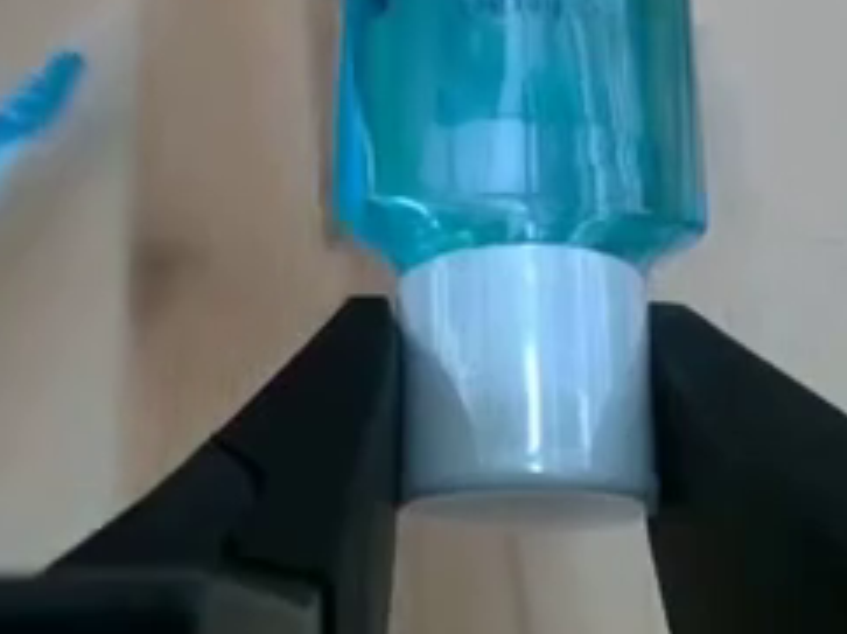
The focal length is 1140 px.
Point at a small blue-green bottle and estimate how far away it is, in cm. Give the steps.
Position in the image: (523, 162)
Edge pixels: (339, 105), (693, 117)
Apparent span = √((693 - 339)² + (117 - 105)²) = 354 px
Physical span ≈ 3.3 cm
Distance from the camera = focal length × physical span / apparent span = 1140 × 3.3 / 354 = 10.6 cm
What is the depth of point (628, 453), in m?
0.089
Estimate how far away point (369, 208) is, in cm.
10.1
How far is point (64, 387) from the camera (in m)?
0.236
